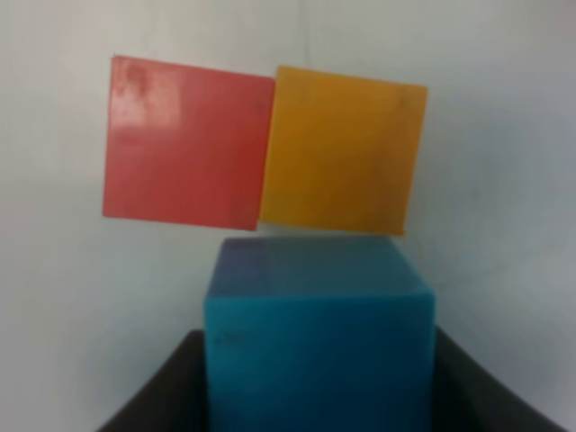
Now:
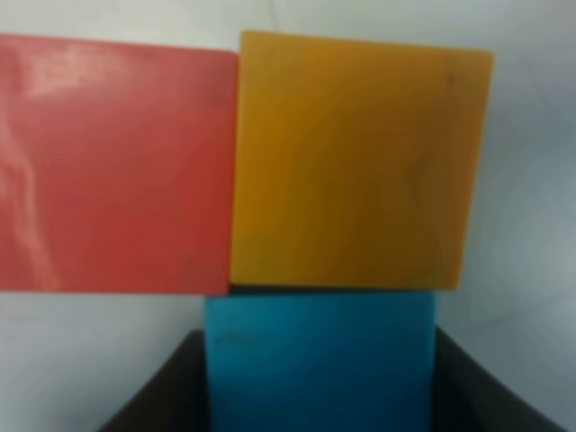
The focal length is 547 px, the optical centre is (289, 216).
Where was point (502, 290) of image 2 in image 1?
[436, 268]
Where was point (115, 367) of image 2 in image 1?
[155, 297]
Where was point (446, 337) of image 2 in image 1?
on the gripper
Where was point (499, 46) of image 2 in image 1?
[445, 97]
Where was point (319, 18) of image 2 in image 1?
[326, 65]
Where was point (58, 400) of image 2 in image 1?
[109, 318]
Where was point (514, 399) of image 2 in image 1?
on the gripper
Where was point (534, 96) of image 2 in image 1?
[466, 134]
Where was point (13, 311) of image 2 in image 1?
[87, 248]
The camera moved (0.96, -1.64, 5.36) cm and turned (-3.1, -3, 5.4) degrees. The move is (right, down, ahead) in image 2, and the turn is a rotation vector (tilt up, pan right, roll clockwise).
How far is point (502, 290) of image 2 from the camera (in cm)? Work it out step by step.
Same point in image 1: (436, 268)
Lens distortion: small
Without the rotation = (436, 268) rotated by (3.1, 3, -5.4) degrees = (470, 223)
Shift in y = 223 − 290 = -67 px
Pixels from centre = 223 − 216 = 7 px
Depth = (focal length × move down − pixels from centre × move ahead) / shift = (547 × (-1.64) − 7 × 5.36) / (-67) = (-897.08 − 37.52) / (-67) = -934.6 / (-67) = 13.9 cm
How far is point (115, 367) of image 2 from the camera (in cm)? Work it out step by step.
Same point in image 1: (155, 297)
Lens distortion: small
Without the rotation = (155, 297) rotated by (3.1, 3, -5.4) degrees = (192, 277)
Shift in y = 277 − 367 = -90 px
Pixels from centre = 277 − 216 = 61 px
Depth = (focal length × move down − pixels from centre × move ahead) / shift = (547 × (-1.64) − 61 × 5.36) / (-90) = (-897.08 − 326.96) / (-90) = -1224.04 / (-90) = 13.6 cm
